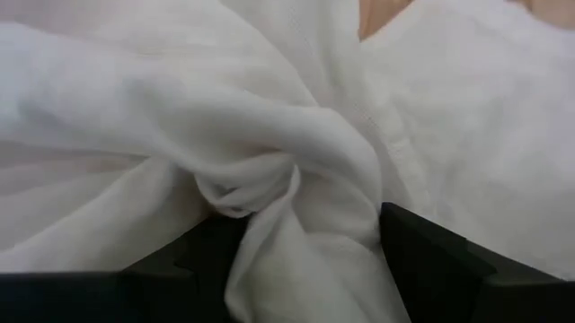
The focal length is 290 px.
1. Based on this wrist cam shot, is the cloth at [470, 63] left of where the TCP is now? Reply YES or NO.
NO
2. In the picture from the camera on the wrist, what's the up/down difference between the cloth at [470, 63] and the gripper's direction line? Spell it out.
up by fifty-two millimetres
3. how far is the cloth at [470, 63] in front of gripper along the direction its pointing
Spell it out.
fifty-one millimetres
